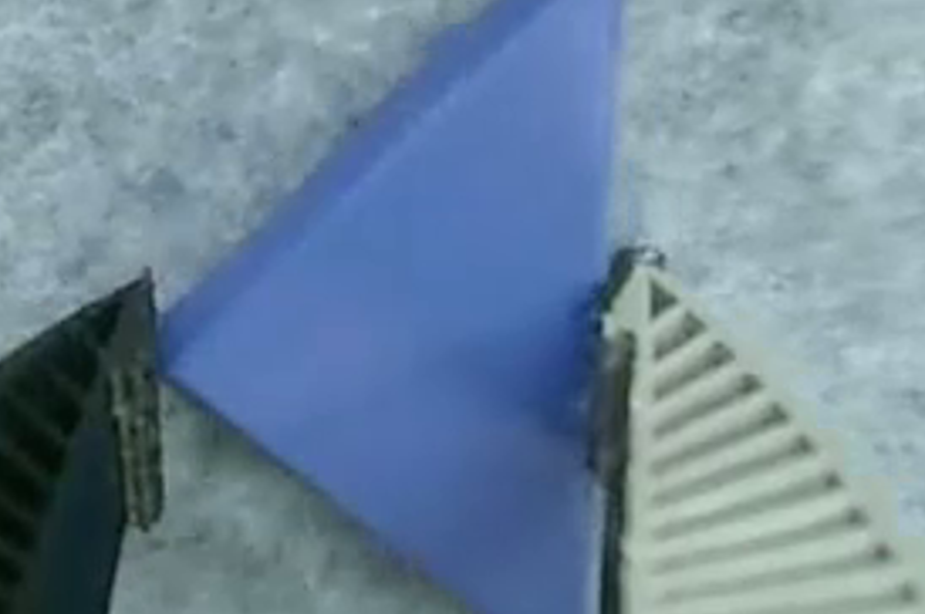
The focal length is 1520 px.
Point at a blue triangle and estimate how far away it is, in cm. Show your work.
Position in the image: (396, 339)
Edge pixels: (202, 280), (597, 297)
Size in the image = √((597 - 202)² + (297 - 280)²) = 395 px
True size ≈ 3.1 cm
Distance = focal length · true size / size in the image = 1520 · 3.1 / 395 = 11.9 cm
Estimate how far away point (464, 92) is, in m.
0.11
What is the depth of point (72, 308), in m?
0.12
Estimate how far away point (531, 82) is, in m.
0.11
